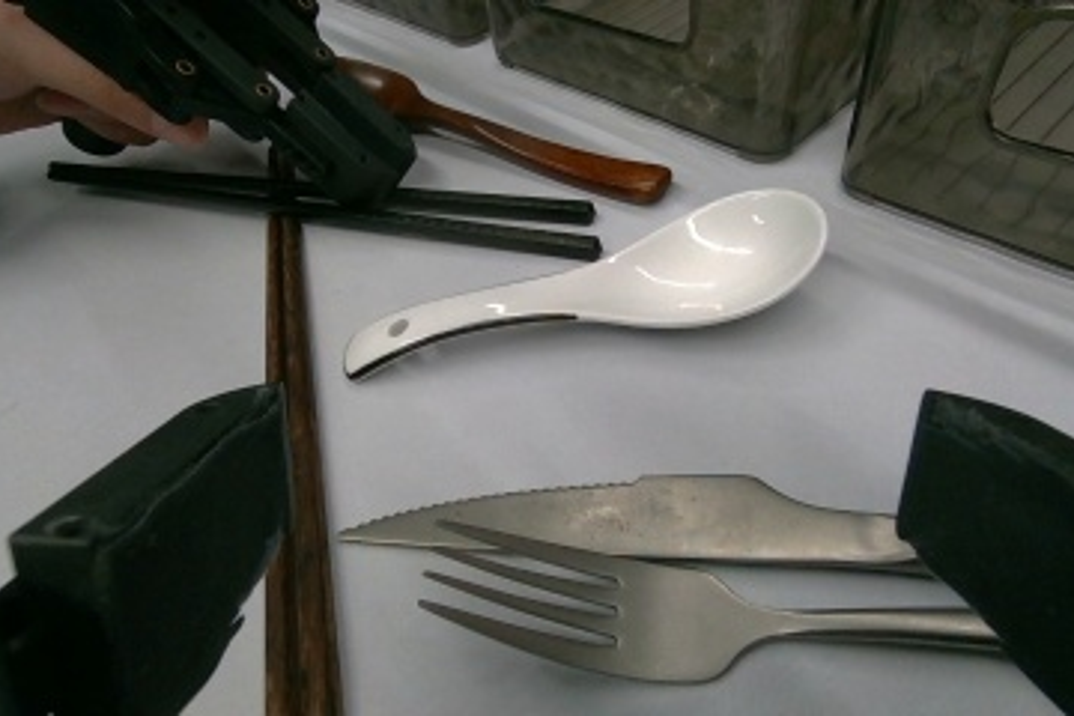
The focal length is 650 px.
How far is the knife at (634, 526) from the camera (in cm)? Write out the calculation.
Physical size ≈ 1.7 cm
Opposite edges: (633, 555), (637, 481)
Apparent size = √((637 − 633)² + (555 − 481)²) = 74 px
Distance from the camera = focal length × physical size ÷ apparent size = 650 × 1.7 ÷ 74 = 14.9 cm
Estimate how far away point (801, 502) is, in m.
0.138
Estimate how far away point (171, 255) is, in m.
0.242
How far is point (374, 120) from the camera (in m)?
0.224
